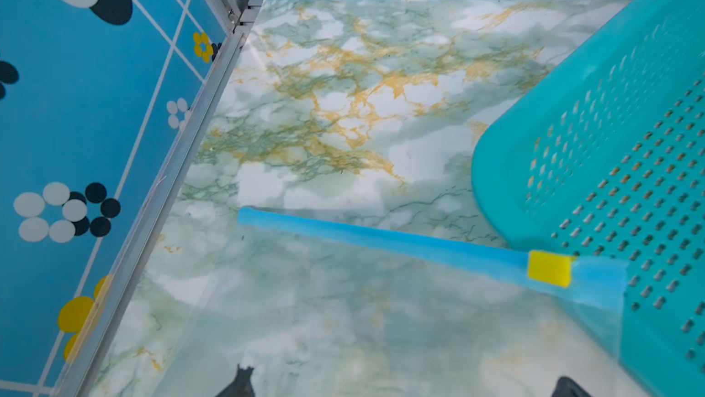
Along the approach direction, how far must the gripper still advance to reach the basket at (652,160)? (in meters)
To be level with the basket at (652,160), the gripper must still advance 0.175m.
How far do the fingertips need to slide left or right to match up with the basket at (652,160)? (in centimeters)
To line the gripper up with the basket at (652,160), it needs to move 20.3cm to the right.
